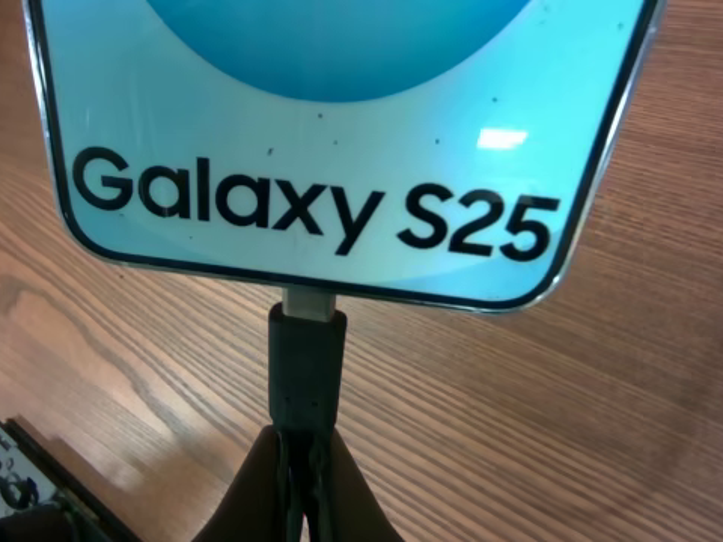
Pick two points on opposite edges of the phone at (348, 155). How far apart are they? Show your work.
True size: about 7.2 cm
Edge pixels: (48, 155), (609, 155)
Size in pixels = 609 - 48 = 561 px
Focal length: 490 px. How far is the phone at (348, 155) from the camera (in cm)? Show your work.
Depth = focal length * true size / size in pixels = 490 * 7.2 / 561 = 6.3 cm
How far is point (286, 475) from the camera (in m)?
0.081
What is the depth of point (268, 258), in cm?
6.9
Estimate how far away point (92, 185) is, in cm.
6.8
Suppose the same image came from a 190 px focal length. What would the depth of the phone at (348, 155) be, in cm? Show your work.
Depth = focal length * true size / size in pixels = 190 * 7.2 / 561 = 2.4 cm
